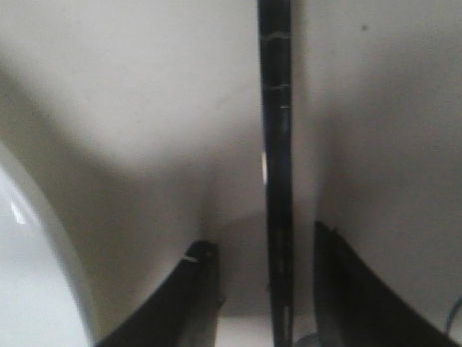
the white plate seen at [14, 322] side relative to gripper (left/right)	left
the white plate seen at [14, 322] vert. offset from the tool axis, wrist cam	down 1.9 centimetres
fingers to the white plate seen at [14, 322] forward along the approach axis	0.7 centimetres
